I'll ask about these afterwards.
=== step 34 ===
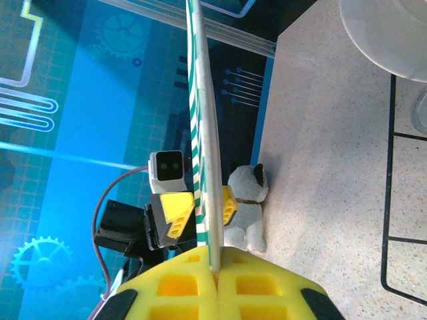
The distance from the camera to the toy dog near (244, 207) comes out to 70cm.
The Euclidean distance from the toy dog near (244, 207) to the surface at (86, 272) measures 50cm.
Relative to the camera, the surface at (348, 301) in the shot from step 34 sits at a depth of 42cm.
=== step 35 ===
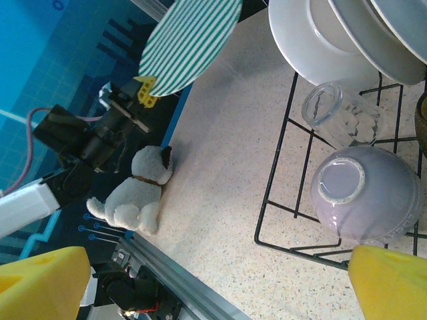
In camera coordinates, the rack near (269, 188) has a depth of 31cm.
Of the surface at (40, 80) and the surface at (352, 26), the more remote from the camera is the surface at (40, 80).
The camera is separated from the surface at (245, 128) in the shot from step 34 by 92cm.
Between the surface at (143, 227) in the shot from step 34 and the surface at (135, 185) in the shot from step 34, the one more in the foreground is the surface at (143, 227) in the shot from step 34.
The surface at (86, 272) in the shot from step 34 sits 76cm from the camera.
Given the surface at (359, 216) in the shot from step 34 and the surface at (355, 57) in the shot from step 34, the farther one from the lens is the surface at (355, 57) in the shot from step 34.
